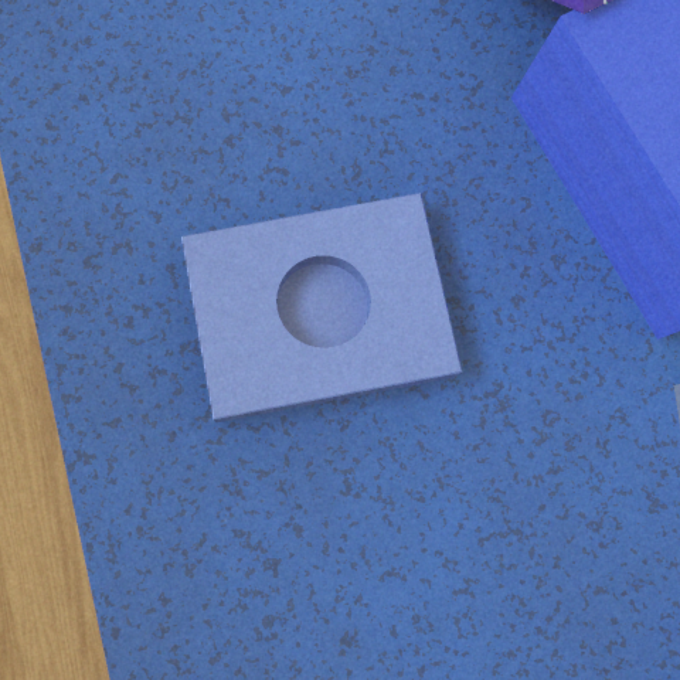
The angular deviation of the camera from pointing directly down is 11 deg.
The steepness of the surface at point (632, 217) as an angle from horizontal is 90 deg.
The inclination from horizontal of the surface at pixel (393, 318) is 0 deg.
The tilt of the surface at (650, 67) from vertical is 90 deg.
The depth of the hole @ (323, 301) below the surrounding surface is 1.0 centimetres.
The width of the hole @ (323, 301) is 3.1 centimetres.
